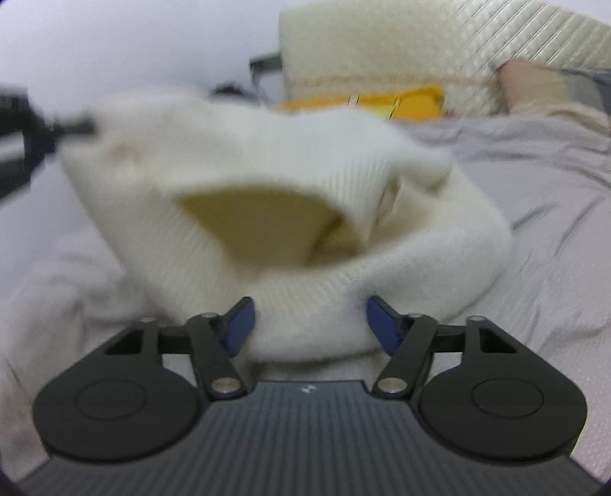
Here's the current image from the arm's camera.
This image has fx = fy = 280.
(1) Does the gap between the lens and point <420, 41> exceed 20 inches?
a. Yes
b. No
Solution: a
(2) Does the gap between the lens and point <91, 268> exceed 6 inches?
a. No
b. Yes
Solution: b
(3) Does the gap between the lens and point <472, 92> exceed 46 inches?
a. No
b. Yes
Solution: a
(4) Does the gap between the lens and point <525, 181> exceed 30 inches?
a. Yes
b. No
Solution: b
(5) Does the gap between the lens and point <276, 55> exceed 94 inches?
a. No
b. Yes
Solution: a
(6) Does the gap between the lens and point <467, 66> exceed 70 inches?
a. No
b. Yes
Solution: a
